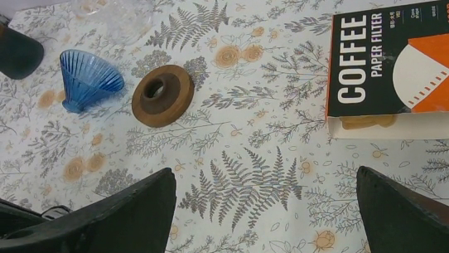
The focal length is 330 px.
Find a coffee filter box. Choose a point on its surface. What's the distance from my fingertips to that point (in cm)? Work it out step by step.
Where the fingertips would meet: pixel (264, 177), depth ≈ 14.9 cm
Coffee filter box: pixel (400, 77), depth ≈ 31.6 cm
Forward = object depth - fingertip depth = 31.6 - 14.9 = 16.7 cm
Right of the fingertips ≈ 13.1 cm
Down from the fingertips ≈ -7.5 cm
Straight-line distance = sqrt(forward^2 + right^2 + down^2) = sqrt(16.7^2 + 13.1^2 + (-7.5)^2) = 22.5 cm
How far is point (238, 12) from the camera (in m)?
0.508
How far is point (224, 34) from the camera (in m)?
0.498
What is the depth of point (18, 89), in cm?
62.3
